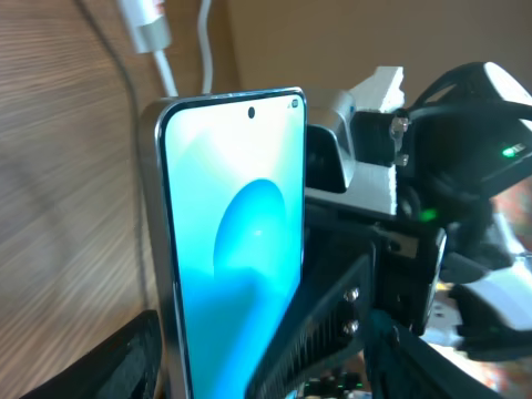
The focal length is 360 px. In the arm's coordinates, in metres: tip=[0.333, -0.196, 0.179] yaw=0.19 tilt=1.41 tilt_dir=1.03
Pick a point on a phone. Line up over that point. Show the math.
Phone: pixel (221, 142)
Spot straight below the gripper: (205, 327)
Error right in the image: about -0.024 m (as if seen from straight overhead; perspective puts the point's pixel right of the landing spot)
Error up in the image: about 0.043 m
Image right, in the arm's axes = (cos(yaw), sin(yaw)) = (cos(0.19), sin(0.19)) = (0.982, 0.189)
Image up, in the arm's axes = (-sin(yaw), cos(yaw)) = (-0.189, 0.982)
Move = error right * image right + error up * image up = -0.024 * (0.982, 0.189) + 0.043 * (-0.189, 0.982) = (-0.032, 0.038) m
Target = tip + move = (0.333, -0.196) + (-0.032, 0.038) = (0.301, -0.158) m
Distance to move = sqrt((-0.032)^2 + 0.038^2) = 0.050 m
Lined up before the move (within 0.02 m)? 0.050 >= 0.02, so no
